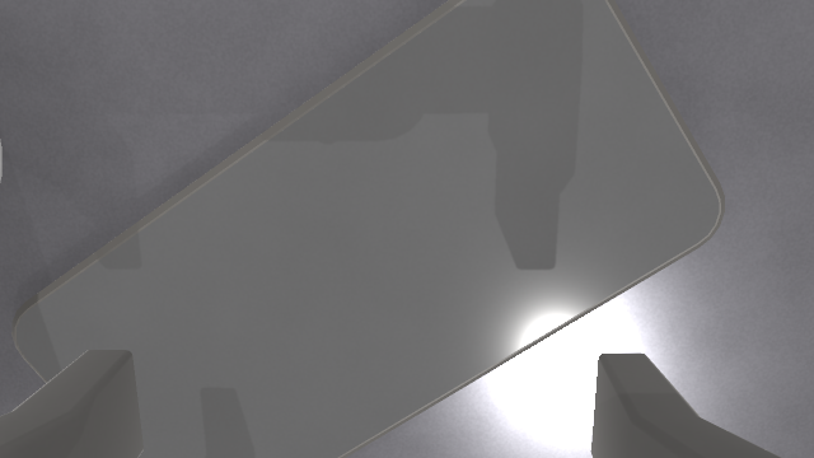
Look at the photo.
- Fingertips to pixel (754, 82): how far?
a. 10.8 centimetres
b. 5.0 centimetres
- a
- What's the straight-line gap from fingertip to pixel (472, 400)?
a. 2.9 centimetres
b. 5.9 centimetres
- b
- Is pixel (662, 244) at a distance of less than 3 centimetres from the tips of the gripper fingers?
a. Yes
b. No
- b
